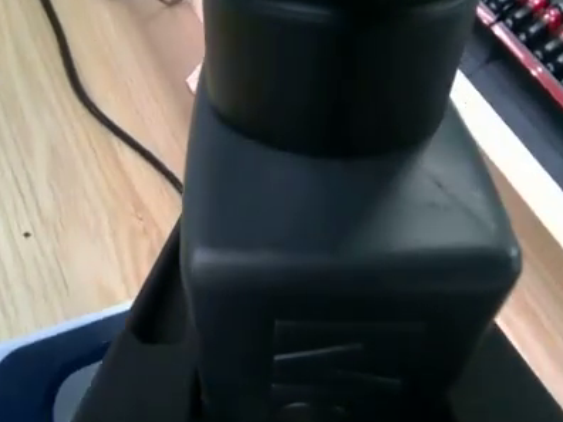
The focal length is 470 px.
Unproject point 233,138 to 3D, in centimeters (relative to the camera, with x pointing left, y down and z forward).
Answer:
(0.7, -1.0, 6.4)

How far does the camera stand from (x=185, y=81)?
1.365 feet

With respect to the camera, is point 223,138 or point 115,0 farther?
point 115,0

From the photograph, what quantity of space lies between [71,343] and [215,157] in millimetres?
92

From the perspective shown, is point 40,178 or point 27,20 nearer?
point 40,178

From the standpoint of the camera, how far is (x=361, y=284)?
5.4 cm

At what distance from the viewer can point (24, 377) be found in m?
0.113

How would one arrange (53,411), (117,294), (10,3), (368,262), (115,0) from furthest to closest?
(115,0), (10,3), (117,294), (53,411), (368,262)

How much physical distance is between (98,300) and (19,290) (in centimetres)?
3.6

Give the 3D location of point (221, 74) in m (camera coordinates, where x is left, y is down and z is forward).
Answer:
(0.008, -0.018, 0.061)

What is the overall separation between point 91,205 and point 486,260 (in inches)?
8.95

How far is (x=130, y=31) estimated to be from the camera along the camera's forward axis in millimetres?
401

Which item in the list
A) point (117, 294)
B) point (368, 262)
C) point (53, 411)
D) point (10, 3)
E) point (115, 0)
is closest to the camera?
point (368, 262)

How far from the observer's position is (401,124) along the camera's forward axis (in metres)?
0.062

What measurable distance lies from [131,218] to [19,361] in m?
0.152

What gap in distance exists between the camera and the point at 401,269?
0.054 m

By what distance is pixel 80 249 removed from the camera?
0.728ft

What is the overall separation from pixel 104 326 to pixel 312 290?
0.103m

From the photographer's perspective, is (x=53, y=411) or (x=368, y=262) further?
(x=53, y=411)

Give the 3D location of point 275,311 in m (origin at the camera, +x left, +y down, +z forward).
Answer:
(0.001, 0.012, 0.055)

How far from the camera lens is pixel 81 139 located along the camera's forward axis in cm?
27.0

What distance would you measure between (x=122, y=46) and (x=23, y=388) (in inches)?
12.70

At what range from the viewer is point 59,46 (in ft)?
1.009
